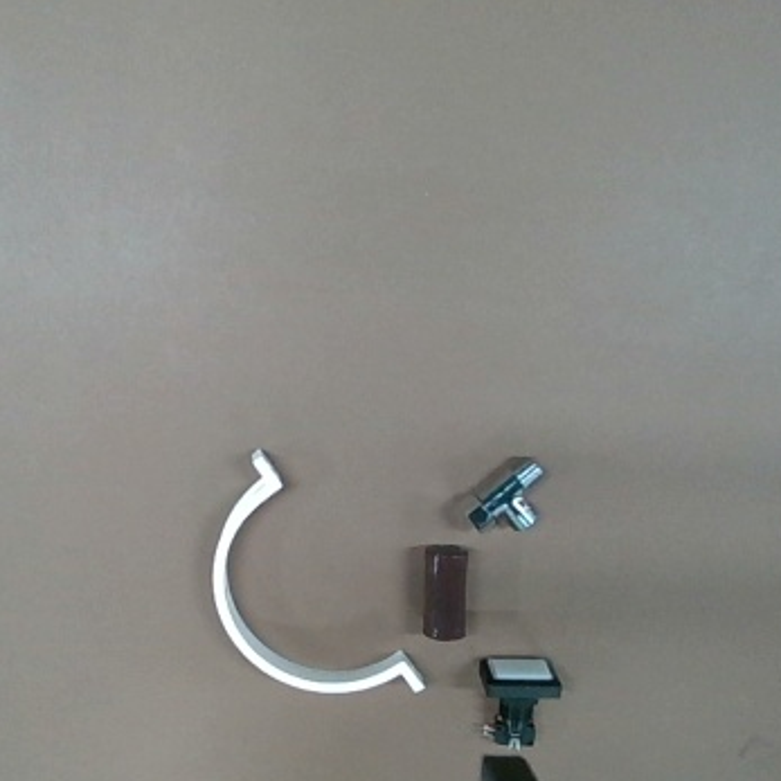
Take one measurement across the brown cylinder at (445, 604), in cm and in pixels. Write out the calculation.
True span ≈ 6.5 cm
Edges: (445, 545), (445, 640)
Apparent span = 640 − 545 = 95 px
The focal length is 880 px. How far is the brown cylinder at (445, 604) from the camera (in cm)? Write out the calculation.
Depth = focal length × true span ÷ apparent span = 880 × 6.5 ÷ 95 = 60.2 cm
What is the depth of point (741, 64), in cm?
54.9
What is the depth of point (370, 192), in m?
0.570
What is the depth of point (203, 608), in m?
0.622
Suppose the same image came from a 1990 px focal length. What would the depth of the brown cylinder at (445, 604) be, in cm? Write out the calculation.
Depth = focal length × true span ÷ apparent span = 1990 × 6.5 ÷ 95 = 136.2 cm
